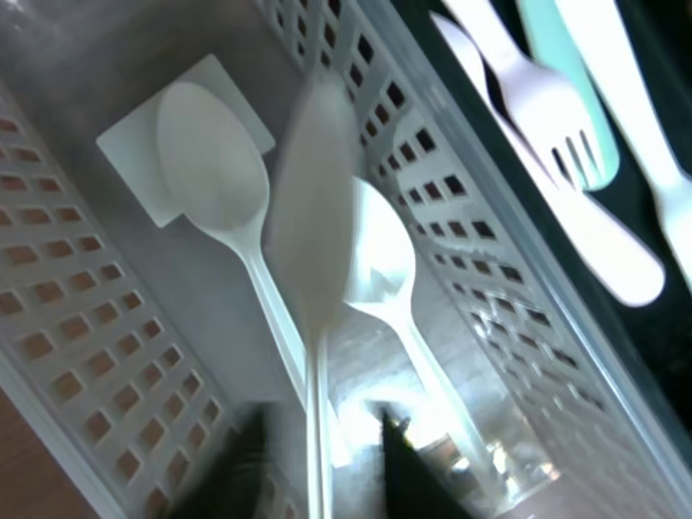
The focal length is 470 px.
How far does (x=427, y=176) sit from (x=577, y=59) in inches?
3.88

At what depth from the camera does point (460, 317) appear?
204 mm

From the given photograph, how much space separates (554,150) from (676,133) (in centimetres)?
5.3

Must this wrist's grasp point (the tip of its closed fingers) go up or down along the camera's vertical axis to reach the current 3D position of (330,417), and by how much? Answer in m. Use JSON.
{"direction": "down", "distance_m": 0.034}

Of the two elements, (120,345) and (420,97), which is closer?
(420,97)

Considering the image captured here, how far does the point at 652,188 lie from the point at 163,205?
0.653 ft

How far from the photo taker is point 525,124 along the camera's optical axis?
7.27 inches

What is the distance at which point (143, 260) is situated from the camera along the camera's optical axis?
189 mm

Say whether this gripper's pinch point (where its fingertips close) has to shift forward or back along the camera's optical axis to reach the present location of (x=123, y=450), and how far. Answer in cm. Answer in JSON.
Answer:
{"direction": "forward", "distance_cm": 2.9}

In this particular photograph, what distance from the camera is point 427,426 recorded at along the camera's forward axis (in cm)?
20.6

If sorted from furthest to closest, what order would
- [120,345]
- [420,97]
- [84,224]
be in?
[84,224], [120,345], [420,97]

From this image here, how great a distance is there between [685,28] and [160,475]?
240mm

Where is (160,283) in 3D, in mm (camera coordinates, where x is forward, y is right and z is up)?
(190, -77, -10)

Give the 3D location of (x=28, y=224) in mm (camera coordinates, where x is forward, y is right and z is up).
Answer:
(144, -103, 11)

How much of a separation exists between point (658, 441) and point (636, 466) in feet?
0.054

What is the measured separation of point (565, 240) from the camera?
0.368 feet

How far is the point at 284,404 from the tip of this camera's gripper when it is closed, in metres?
0.110

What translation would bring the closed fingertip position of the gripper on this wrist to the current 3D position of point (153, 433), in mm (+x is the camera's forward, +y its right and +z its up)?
(45, -52, -20)

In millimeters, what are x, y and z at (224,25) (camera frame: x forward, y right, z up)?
(184, -49, 94)

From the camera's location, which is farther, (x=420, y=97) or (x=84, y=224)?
(x=84, y=224)

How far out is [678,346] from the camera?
8.13 inches

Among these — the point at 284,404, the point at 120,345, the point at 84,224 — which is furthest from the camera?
the point at 284,404

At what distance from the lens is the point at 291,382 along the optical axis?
19.9 centimetres

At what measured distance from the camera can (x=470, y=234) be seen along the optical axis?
0.438ft

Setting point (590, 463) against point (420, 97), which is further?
point (590, 463)

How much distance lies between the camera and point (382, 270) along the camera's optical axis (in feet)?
0.616

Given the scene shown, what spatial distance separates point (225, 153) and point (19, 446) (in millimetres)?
157
